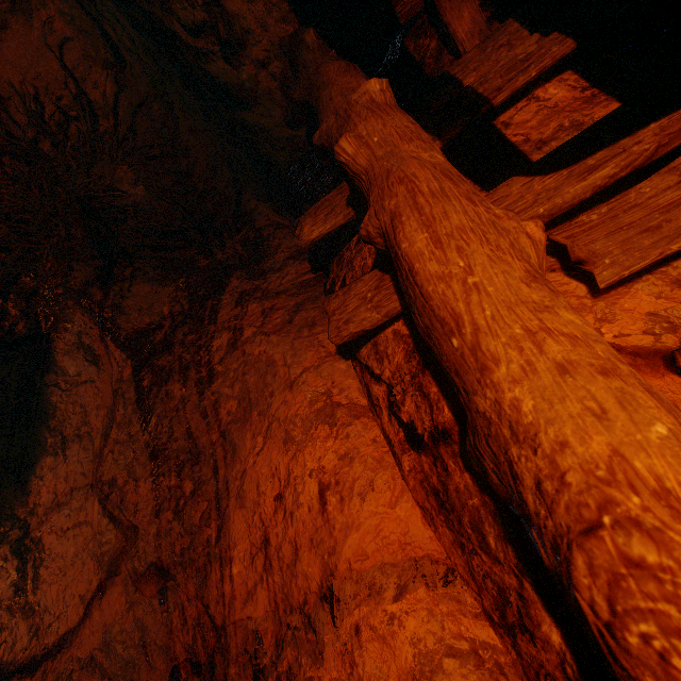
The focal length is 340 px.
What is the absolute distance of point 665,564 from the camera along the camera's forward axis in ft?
1.25

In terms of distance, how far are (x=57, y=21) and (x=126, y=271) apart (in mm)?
1580

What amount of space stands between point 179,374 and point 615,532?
2.40 meters

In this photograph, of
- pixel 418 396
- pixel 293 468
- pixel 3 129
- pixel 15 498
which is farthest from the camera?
pixel 15 498

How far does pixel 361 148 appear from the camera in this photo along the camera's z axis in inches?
48.2

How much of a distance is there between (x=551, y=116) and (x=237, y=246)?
2366mm

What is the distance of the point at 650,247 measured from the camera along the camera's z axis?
3.04ft

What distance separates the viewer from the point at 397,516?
118 cm

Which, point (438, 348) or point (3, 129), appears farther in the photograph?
point (3, 129)

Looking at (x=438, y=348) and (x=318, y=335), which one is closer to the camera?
(x=438, y=348)

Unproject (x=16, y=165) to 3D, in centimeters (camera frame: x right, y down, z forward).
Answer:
(-205, -111, 216)

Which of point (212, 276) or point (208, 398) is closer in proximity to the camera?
point (208, 398)

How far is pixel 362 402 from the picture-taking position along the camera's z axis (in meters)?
1.51

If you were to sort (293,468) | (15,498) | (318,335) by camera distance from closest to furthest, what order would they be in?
1. (293,468)
2. (318,335)
3. (15,498)

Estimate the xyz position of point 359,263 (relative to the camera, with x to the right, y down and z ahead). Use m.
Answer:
(0.10, -0.42, 1.85)

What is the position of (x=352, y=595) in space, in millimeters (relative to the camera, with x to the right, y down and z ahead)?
(40, 824, 1101)

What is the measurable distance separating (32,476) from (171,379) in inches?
69.0

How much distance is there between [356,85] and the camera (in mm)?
1696

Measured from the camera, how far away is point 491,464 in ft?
2.33

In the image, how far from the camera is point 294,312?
2107 millimetres

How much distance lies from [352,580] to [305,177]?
9.49ft

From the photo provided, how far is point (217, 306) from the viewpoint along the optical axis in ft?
8.39

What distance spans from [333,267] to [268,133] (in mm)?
1606
